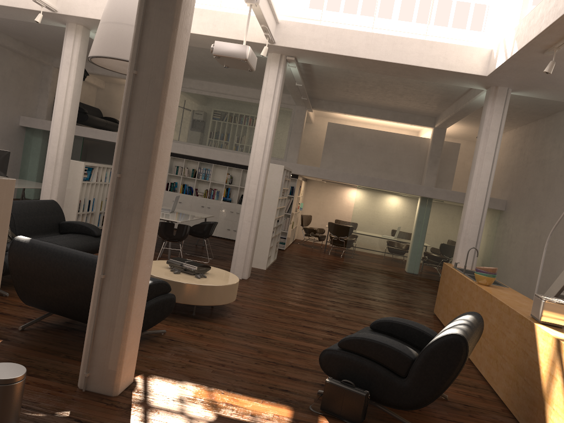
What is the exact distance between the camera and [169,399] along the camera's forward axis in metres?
4.74

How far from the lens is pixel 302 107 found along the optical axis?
16.9 metres

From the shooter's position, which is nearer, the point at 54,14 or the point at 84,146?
the point at 54,14

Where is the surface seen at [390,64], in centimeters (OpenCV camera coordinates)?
(218, -297, 984)

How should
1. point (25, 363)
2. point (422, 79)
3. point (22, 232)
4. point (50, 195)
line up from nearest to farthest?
point (25, 363) → point (22, 232) → point (422, 79) → point (50, 195)

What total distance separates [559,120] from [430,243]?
540 cm

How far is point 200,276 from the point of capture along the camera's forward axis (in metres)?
7.61

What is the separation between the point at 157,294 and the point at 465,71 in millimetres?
7189

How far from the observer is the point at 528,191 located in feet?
45.1

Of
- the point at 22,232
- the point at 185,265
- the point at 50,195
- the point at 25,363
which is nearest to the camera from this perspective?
the point at 25,363

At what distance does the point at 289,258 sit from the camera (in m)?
15.2

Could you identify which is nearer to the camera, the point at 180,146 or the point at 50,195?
the point at 50,195

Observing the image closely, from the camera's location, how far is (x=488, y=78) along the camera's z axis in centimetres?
961

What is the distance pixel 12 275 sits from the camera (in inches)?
221

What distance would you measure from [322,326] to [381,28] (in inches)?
260

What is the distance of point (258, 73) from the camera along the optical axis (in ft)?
47.5

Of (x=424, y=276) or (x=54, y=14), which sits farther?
(x=424, y=276)

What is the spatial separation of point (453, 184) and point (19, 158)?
55.1 feet

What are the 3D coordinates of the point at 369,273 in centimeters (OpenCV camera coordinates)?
(271, 191, 1505)

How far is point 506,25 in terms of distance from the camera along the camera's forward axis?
364 inches

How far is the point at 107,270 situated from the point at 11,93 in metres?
15.0

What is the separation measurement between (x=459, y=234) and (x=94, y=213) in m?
9.26

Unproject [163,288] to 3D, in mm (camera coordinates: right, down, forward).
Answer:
(-1488, 968, 6151)
